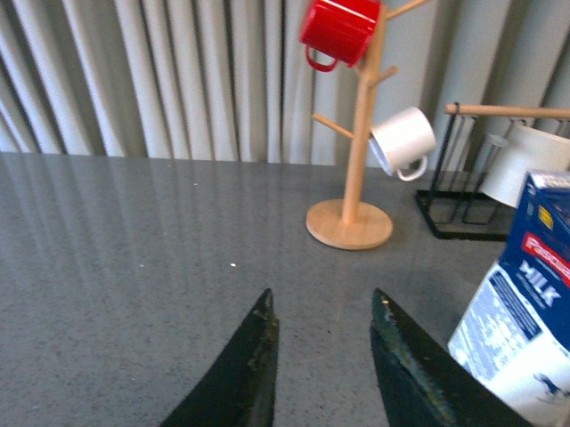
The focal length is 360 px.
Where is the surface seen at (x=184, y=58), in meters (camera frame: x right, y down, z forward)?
(-0.177, -0.284, 0.623)

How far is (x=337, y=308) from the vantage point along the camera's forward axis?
393 mm

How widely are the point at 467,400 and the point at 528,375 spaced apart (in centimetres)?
23.9

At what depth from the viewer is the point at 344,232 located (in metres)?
0.50

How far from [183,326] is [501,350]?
0.934 feet

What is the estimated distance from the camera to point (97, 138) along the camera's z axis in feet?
2.48

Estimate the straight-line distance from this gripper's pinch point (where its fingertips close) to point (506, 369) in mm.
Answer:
236

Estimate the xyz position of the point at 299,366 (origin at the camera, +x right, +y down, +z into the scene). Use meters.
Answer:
(0.013, 0.136, 0.326)

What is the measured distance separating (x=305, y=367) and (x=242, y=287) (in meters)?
0.13

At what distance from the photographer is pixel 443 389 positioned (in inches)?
2.47

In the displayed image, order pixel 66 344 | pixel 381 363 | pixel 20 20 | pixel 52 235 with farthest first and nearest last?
1. pixel 20 20
2. pixel 52 235
3. pixel 66 344
4. pixel 381 363

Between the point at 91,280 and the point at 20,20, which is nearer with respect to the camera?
the point at 91,280

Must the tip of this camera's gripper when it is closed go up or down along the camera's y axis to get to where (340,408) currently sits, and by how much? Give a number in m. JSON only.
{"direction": "down", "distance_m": 0.136}

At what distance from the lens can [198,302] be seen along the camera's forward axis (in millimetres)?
394

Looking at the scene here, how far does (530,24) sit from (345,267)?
515 millimetres

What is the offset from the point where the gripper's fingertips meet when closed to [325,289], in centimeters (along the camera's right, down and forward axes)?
(3.8, 6.1, 31.7)

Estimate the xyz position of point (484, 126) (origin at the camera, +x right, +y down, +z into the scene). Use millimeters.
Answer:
(374, -173, 661)

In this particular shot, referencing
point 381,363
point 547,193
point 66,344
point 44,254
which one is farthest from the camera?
point 44,254

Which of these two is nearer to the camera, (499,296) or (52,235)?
(499,296)

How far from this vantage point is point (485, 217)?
1.856 feet

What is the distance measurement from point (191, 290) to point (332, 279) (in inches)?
6.63

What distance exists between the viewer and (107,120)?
0.71 m

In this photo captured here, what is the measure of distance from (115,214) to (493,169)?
1.828 ft

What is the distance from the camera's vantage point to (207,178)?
672 millimetres

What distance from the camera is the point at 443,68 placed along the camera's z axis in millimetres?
640

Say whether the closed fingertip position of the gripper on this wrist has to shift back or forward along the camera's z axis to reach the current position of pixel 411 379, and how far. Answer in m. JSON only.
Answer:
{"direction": "back", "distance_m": 0.031}

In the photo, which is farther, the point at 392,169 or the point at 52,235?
the point at 52,235
